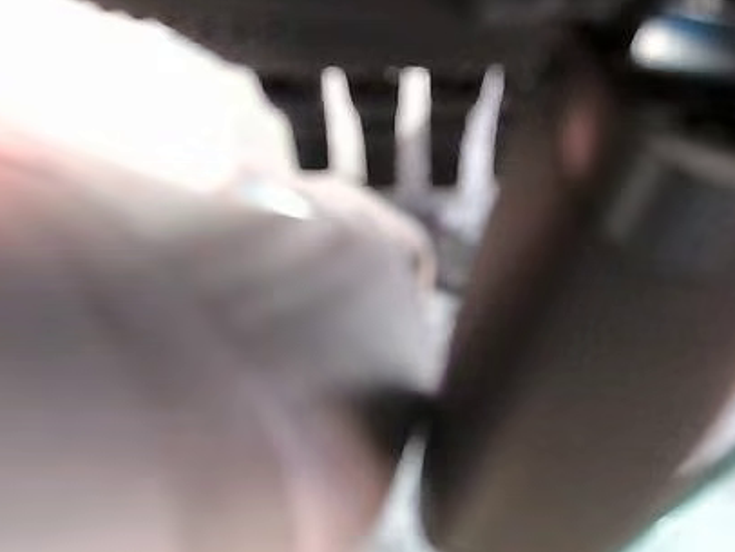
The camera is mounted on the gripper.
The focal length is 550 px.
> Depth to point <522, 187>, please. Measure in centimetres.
5.8cm
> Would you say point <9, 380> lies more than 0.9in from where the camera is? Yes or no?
yes
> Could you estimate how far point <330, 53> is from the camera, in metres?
0.064m
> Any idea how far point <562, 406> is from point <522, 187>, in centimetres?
2.8cm
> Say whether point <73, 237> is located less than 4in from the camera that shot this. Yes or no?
yes
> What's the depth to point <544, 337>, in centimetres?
5.9cm
